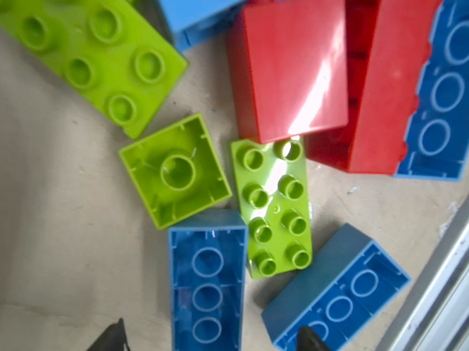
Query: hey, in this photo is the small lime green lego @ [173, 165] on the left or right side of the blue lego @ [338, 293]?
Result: Left.
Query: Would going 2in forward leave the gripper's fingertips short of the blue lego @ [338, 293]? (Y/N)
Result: N.
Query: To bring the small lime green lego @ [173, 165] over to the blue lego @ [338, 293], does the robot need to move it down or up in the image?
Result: Down.
